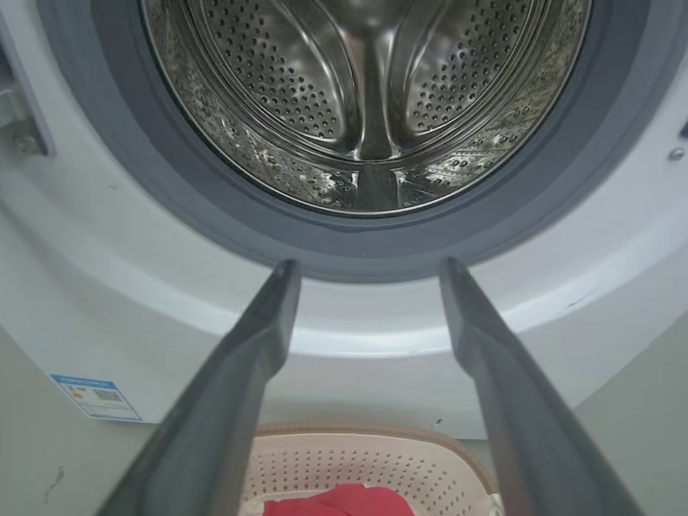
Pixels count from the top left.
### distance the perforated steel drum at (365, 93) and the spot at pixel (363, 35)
Approximately 0.082 metres

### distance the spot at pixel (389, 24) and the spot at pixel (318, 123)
Approximately 0.192 metres

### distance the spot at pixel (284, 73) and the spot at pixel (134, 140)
Approximately 0.403 metres

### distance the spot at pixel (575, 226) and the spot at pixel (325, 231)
Approximately 0.200 metres

